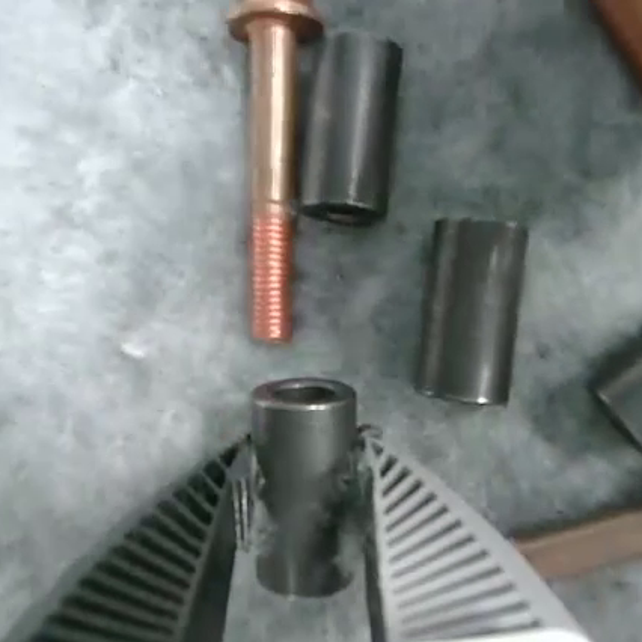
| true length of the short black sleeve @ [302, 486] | 39 millimetres. |
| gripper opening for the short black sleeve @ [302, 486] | 17 millimetres. |
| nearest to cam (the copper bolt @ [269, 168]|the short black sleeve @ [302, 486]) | The short black sleeve. |
